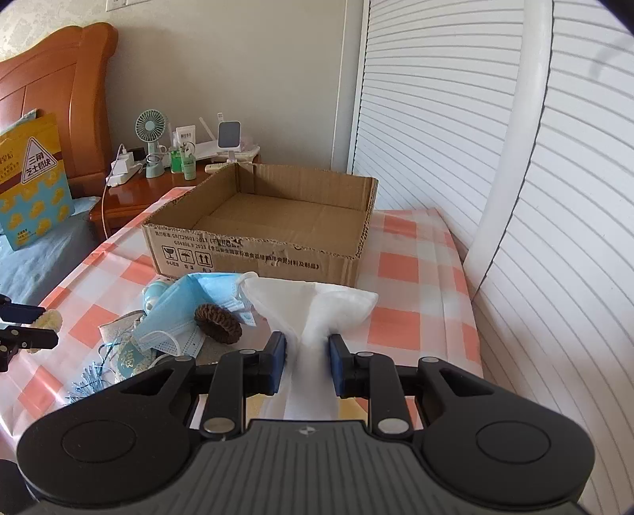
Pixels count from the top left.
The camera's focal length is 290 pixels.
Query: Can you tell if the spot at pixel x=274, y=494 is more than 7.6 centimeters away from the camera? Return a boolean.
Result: False
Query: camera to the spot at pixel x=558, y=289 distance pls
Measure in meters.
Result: I'd say 0.239 meters.
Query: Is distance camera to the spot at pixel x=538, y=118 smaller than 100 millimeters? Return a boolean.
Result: False
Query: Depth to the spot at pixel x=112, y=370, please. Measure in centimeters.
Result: Roughly 23.6 centimeters from the viewpoint.
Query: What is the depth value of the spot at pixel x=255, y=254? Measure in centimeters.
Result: Approximately 28.9 centimeters.
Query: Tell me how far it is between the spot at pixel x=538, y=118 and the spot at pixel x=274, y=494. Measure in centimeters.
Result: Around 39.6 centimeters, point to point.
